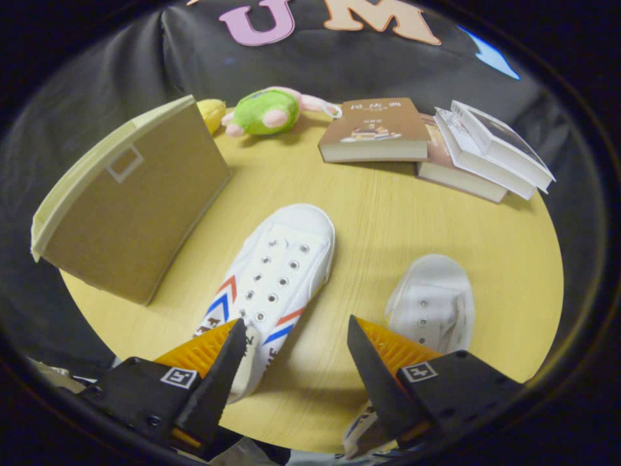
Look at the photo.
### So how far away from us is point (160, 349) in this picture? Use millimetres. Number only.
172

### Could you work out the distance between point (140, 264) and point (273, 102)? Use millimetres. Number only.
358

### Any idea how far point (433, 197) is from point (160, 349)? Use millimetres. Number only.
429

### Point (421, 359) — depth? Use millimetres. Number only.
77

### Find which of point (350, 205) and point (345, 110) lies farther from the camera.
point (345, 110)

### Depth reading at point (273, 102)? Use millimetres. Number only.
306

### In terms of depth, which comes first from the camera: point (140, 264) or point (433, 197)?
point (140, 264)

